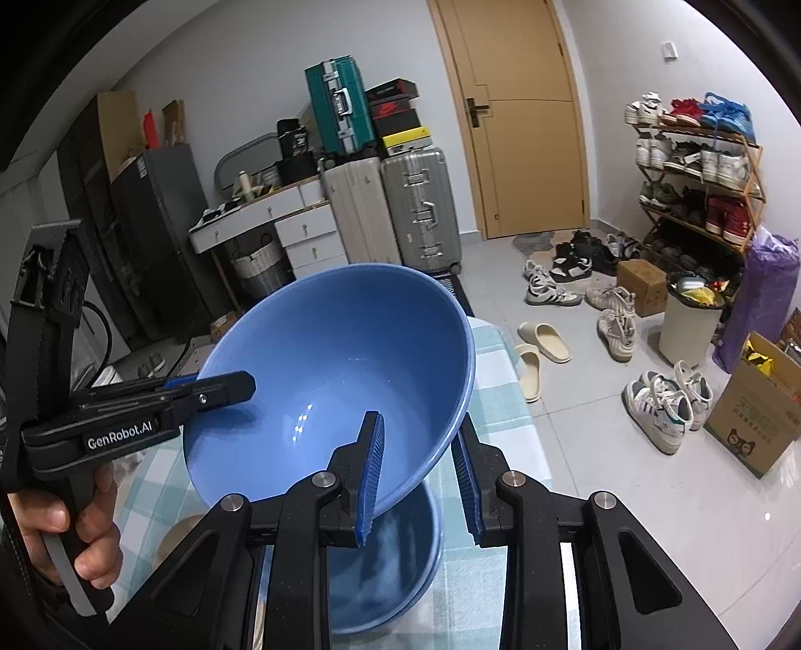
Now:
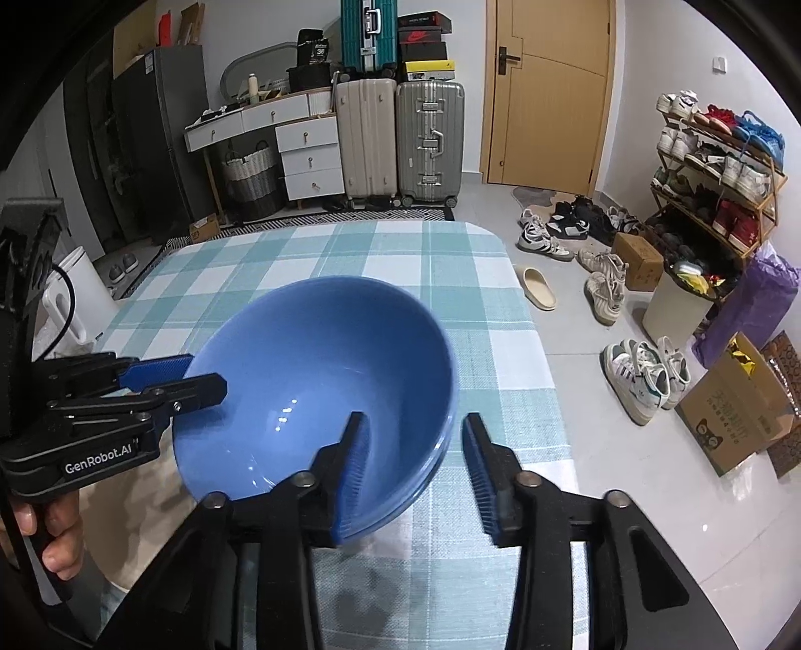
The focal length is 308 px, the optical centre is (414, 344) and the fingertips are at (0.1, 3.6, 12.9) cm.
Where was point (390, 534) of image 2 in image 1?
[414, 617]
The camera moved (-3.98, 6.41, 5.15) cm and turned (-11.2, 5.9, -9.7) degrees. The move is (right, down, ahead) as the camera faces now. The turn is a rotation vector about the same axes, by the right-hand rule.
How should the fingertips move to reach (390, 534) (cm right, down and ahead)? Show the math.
Match in image 1: (414, 617)
Lens distortion: too large to triangulate
Depth by eye ≈ 18.4 cm
Right of the camera ≈ -1.7 cm
Down from the camera ≈ 13.2 cm
From the fingertips = (right, down, depth) - fingertips = (-1.7, 13.2, 18.4) - (0.1, 3.6, 12.9) = (-1.8, 9.6, 5.5) cm
Between the fingers? no
